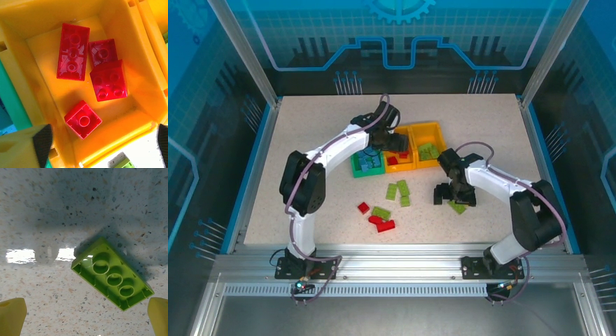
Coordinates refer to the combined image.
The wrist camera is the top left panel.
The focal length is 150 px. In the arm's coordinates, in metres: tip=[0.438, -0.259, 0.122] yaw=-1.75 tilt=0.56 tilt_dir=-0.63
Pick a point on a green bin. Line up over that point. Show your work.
Green bin: pixel (5, 83)
Spot straight below the gripper: (87, 110)
Error right in the picture ≈ -0.068 m
Error up in the picture ≈ 0.031 m
Picture right, in the arm's axes = (cos(yaw), sin(yaw)) = (cos(-1.75), sin(-1.75)) = (-0.178, -0.984)
Picture up, in the arm's axes = (-sin(yaw), cos(yaw)) = (0.984, -0.178)
Move = error right × picture right + error up × picture up = -0.068 × (-0.178, -0.984) + 0.031 × (0.984, -0.178) = (0.043, 0.061) m
Target = tip + move = (0.438, -0.259) + (0.043, 0.061) = (0.481, -0.198) m
Length of the move = √(0.043² + 0.061²) = 0.075 m
Lined up already (within 0.02 m)? 0.075 ≥ 0.02, so no
